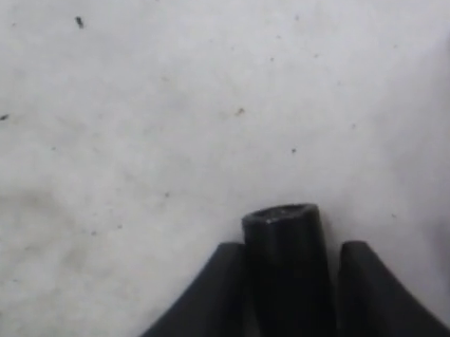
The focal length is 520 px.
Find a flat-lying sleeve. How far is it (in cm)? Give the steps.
Pixel: (288, 312)
Edges: (251, 298), (331, 284)
Span in the image = sqrt((331 - 251)^2 + (298 - 284)^2) = 81 px
True span: about 1.8 cm
Distance from the camera = focal length * true span / span in the image = 520 * 1.8 / 81 = 11.6 cm
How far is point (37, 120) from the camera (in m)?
0.120
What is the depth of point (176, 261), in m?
0.123
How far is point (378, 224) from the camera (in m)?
0.128
